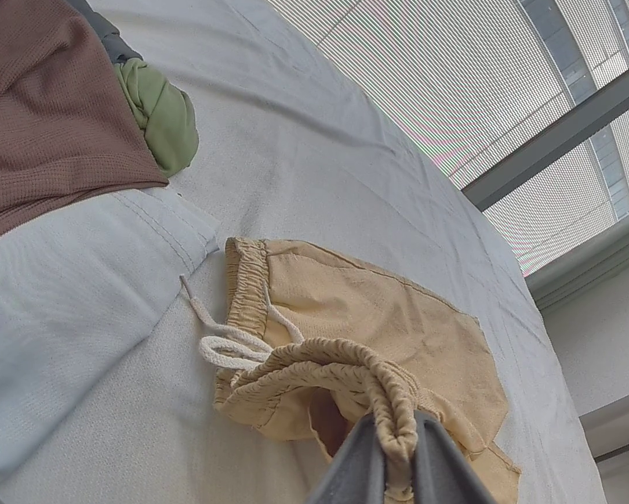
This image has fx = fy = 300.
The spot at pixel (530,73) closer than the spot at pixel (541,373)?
no
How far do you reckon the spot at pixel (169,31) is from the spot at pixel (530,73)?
about 52.0 inches
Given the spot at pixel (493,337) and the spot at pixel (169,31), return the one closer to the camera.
the spot at pixel (169,31)
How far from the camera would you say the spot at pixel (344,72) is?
about 43.1 inches
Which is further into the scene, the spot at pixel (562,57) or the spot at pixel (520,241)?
the spot at pixel (520,241)
